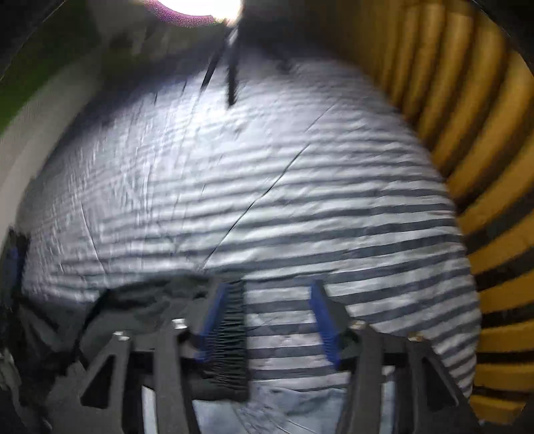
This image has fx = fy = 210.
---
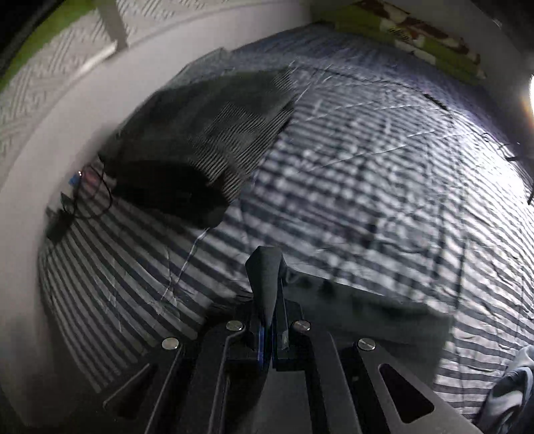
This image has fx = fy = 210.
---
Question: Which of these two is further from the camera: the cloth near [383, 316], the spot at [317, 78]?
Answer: the spot at [317, 78]

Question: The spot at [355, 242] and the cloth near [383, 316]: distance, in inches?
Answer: about 3.4 inches

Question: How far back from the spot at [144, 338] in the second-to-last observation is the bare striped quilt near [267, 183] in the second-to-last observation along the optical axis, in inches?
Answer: about 6.4 inches

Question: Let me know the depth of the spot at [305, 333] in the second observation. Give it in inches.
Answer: about 2.9 inches

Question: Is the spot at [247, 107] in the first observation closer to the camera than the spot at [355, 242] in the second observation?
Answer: no

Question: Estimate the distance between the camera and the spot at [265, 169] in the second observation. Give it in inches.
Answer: about 10.4 inches

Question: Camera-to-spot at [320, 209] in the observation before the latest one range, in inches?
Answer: about 8.0 inches

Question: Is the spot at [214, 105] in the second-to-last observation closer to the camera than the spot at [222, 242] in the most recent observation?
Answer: no

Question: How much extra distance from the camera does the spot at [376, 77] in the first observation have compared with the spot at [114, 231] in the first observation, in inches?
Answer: about 2.4 inches

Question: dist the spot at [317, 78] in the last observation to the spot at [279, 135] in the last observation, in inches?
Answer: about 9.4 inches

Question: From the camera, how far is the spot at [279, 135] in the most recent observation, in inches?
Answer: about 11.4 inches

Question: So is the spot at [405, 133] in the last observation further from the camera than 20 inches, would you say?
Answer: no

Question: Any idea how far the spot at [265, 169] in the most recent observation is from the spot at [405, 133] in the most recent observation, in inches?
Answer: about 10.5 inches

